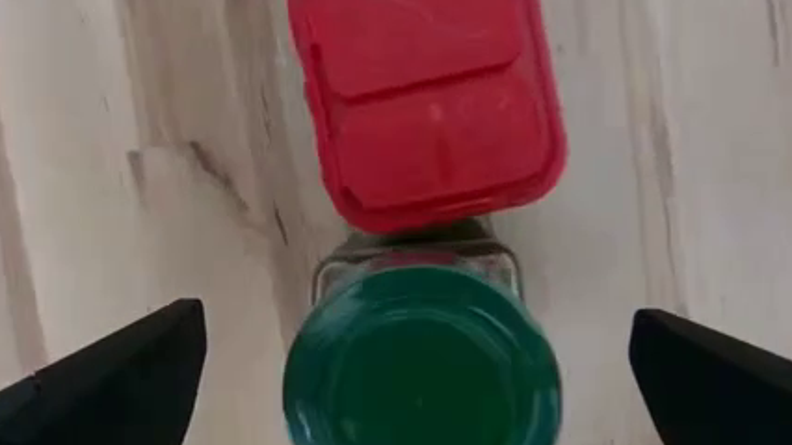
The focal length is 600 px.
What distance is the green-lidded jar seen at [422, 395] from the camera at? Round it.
9 cm.
